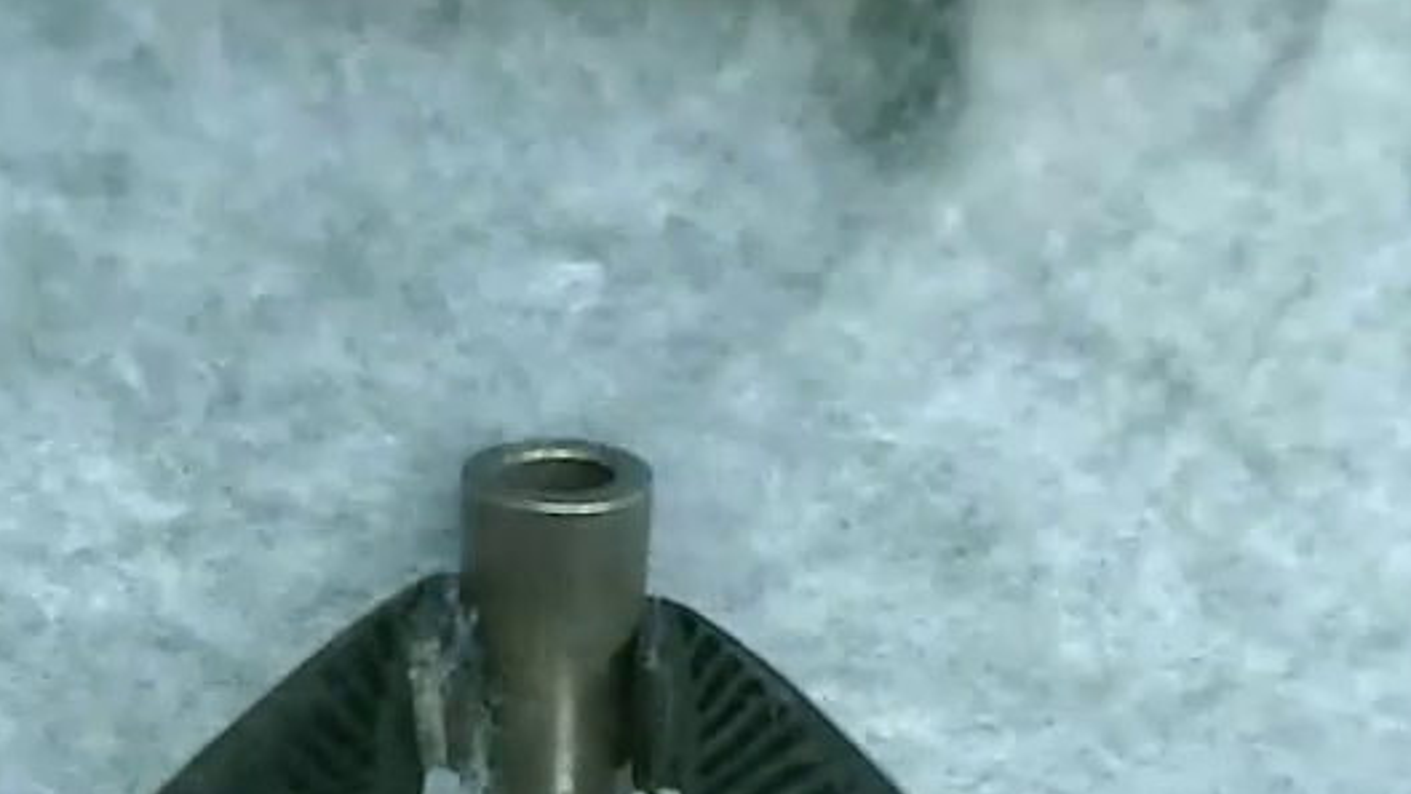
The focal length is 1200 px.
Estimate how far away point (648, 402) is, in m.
0.119
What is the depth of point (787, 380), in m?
0.117
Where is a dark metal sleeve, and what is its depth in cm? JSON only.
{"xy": [554, 509], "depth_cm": 10.5}
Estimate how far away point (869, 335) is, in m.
0.115
